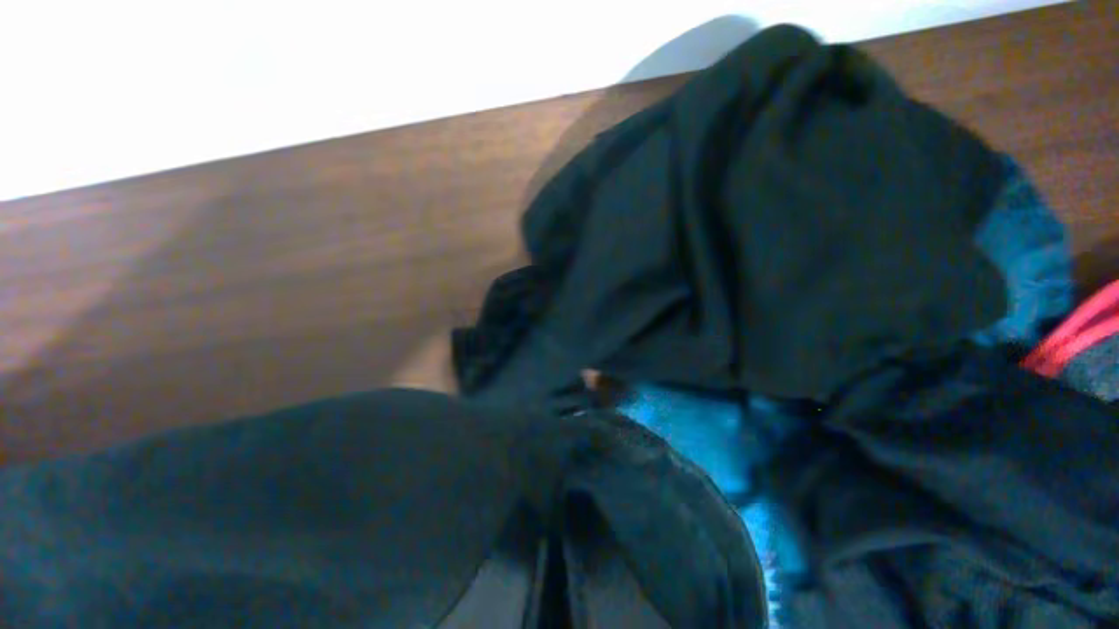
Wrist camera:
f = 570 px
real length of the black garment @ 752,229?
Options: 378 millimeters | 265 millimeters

265 millimeters

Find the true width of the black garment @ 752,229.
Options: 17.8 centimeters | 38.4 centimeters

17.8 centimeters

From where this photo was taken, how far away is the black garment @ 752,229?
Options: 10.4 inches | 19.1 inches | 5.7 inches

10.4 inches

